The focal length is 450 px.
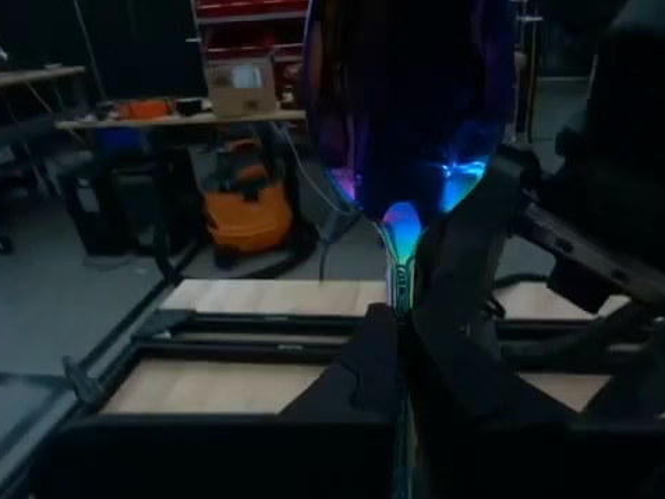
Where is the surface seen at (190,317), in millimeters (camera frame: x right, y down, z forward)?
(-180, 86, 589)

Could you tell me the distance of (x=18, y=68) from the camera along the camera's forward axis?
3.638 m

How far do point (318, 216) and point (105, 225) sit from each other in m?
1.273

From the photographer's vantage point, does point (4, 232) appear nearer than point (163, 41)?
Yes

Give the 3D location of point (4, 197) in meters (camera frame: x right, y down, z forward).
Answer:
(-2.565, -0.409, 3.723)

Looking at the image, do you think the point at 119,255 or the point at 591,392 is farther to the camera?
the point at 119,255

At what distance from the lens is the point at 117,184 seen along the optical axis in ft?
8.695

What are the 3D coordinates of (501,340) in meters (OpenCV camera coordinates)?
(0.187, 0.101, 0.486)

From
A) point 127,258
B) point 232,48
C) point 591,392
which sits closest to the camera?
point 591,392

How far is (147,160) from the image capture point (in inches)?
110.31

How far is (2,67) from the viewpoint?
3.604m

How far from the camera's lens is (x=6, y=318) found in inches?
92.99

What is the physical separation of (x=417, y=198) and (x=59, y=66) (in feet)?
15.345

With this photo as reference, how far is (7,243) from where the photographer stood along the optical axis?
10.235ft

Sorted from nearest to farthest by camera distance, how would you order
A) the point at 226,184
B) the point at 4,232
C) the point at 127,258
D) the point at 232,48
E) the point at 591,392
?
the point at 591,392 < the point at 226,184 < the point at 127,258 < the point at 4,232 < the point at 232,48

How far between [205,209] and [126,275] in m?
0.595

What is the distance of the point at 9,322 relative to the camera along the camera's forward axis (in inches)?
91.81

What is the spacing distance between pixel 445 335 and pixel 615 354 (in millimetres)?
462

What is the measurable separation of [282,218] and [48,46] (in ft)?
10.645

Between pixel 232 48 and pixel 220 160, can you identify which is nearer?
pixel 220 160

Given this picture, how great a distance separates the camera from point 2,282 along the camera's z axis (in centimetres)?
272.5

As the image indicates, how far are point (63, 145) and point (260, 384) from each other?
3.886 metres

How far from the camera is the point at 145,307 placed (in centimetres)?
231.7
